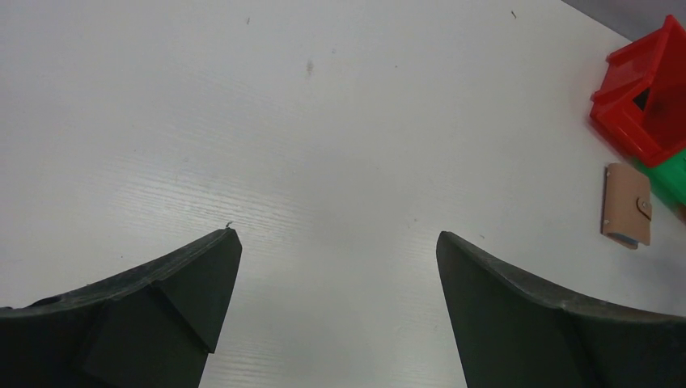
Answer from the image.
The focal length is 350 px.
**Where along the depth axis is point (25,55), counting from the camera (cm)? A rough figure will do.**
Looks like 27 cm.

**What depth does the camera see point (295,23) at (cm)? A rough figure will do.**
37 cm.

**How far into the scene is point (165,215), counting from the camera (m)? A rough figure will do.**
It's 0.29 m away.

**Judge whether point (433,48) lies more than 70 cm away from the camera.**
no

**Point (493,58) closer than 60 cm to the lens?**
yes

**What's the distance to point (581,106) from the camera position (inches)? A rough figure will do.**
It's roughly 20 in from the lens.

